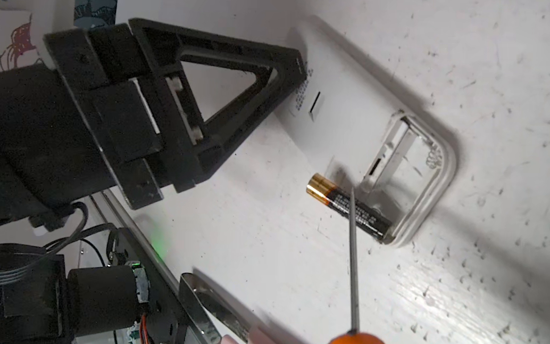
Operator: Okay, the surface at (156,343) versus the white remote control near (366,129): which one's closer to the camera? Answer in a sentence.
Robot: Of the surface at (156,343) and the white remote control near (366,129), the camera is closer to the white remote control near (366,129).
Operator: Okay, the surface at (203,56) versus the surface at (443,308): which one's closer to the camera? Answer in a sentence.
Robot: Of the surface at (203,56) and the surface at (443,308), the camera is closer to the surface at (443,308).
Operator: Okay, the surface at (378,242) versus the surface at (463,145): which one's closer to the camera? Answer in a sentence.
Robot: Of the surface at (378,242) and the surface at (463,145), the camera is closer to the surface at (463,145).
